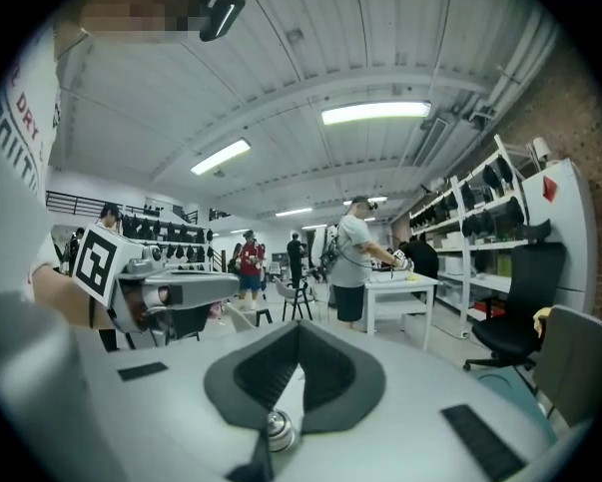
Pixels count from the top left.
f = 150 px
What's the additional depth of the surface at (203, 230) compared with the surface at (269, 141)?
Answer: about 3.1 feet
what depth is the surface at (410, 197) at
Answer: about 13.2 feet
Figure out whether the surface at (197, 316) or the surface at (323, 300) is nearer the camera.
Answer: the surface at (197, 316)
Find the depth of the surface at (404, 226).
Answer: about 14.7 feet
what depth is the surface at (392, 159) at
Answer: about 8.5 feet
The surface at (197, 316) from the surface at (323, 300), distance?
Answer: about 11.1 feet
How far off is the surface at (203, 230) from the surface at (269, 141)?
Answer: about 7.8 feet
